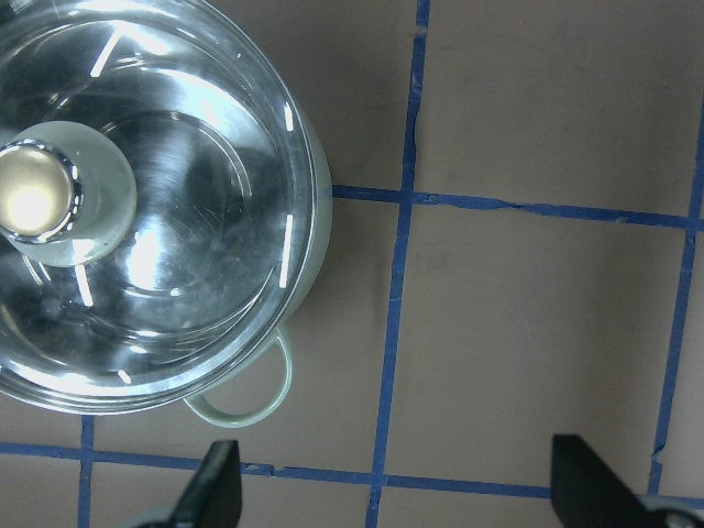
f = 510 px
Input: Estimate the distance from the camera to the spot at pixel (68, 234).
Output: ~222 mm
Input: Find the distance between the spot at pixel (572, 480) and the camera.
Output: ~131 mm
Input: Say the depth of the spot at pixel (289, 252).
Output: ~281 mm
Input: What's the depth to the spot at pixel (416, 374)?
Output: ~419 mm
